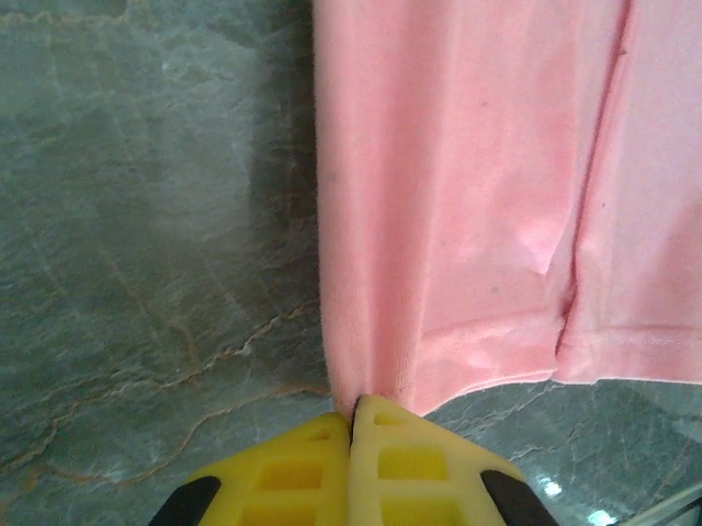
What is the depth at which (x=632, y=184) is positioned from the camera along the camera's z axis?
165 millimetres

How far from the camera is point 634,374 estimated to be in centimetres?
19.3

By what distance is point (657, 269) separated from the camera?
7.29 inches

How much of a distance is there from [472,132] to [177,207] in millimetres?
84

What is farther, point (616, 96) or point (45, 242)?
point (616, 96)

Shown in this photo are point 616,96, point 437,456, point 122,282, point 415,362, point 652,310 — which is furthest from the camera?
point 652,310

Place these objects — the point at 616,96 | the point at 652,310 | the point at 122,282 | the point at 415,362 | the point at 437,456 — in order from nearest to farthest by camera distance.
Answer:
1. the point at 437,456
2. the point at 122,282
3. the point at 415,362
4. the point at 616,96
5. the point at 652,310

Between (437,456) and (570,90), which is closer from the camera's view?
(437,456)

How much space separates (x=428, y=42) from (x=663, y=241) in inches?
5.78

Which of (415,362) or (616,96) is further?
(616,96)

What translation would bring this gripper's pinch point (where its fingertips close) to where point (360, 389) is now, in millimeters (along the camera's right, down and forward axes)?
(2, -6, 6)

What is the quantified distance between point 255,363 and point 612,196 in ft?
0.467

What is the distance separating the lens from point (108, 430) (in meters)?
0.095

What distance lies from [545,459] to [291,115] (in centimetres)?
18.2

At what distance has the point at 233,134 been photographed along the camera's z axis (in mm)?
97

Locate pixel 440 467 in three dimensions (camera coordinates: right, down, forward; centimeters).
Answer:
(1.5, 3.3, 6.9)

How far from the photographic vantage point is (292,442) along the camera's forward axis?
0.075 m

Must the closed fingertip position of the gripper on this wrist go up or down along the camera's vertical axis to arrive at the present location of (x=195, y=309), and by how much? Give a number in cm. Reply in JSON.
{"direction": "up", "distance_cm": 2.4}

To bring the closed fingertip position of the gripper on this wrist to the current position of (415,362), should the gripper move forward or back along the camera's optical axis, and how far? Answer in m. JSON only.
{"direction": "forward", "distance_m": 0.030}

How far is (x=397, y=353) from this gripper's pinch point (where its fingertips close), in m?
0.028

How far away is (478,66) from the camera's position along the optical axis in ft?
0.392

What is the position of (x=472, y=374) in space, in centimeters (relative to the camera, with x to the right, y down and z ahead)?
(4.2, 3.6, 14.3)

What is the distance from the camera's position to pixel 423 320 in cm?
12.9

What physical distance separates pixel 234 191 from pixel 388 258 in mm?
42

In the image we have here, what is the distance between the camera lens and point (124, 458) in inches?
3.87

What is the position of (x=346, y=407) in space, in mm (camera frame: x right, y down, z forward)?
(0, 32, 97)

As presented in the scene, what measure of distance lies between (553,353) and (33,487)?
0.161m
